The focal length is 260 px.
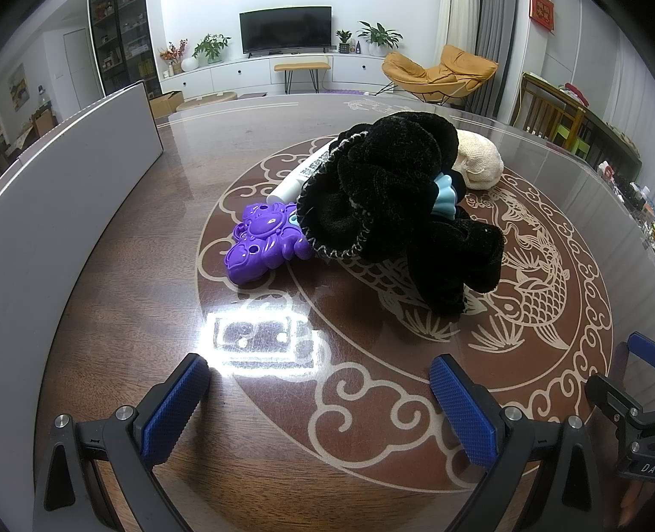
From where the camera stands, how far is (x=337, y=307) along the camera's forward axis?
0.12 m

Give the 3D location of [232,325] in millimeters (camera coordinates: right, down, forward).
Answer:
(-43, 27, 111)

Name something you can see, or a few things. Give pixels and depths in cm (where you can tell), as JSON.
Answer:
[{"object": "cream knit", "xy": [480, 164], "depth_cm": 18.6}, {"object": "table", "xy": [124, 292], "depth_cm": 11.9}, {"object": "white tube", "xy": [298, 176]}, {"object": "black scrunchie", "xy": [392, 208], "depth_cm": 7.9}, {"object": "purple toy", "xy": [262, 246], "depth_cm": 12.0}]

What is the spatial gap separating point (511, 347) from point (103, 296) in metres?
0.23

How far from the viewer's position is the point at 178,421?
6.6 cm

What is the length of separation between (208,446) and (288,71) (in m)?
2.63

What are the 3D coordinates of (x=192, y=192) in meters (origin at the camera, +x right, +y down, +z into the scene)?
(-0.102, -0.058, 0.178)

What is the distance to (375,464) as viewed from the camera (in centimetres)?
7.6

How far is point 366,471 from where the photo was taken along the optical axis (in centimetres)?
7.4

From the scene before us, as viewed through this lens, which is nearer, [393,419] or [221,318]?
[393,419]

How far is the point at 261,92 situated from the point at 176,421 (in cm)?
271.6

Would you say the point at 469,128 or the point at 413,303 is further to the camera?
the point at 469,128

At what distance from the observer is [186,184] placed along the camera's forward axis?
0.612ft

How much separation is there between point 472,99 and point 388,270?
97.09 inches

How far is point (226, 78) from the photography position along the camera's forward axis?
1.94 meters

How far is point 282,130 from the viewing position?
0.828 feet

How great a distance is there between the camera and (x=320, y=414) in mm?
89

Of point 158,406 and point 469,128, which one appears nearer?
point 158,406
